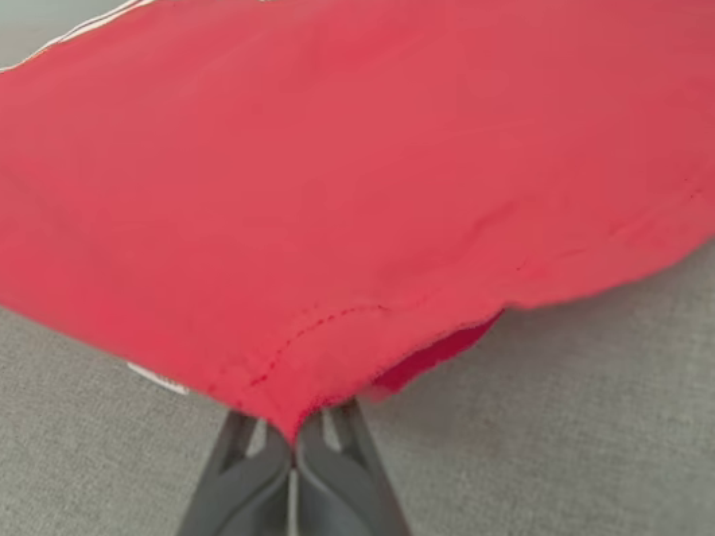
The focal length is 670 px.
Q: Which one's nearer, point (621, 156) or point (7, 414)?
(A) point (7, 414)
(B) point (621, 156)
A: (B) point (621, 156)
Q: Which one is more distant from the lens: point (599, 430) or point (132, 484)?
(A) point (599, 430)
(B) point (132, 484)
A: (B) point (132, 484)
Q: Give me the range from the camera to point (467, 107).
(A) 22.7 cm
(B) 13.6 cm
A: (A) 22.7 cm
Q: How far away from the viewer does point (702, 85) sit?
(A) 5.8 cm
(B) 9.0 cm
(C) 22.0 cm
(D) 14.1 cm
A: (C) 22.0 cm
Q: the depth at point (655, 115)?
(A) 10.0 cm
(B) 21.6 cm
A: (B) 21.6 cm
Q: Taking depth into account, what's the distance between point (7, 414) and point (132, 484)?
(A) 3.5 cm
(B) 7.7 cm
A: (B) 7.7 cm
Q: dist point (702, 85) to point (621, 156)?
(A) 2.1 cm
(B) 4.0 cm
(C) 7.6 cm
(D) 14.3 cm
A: (B) 4.0 cm
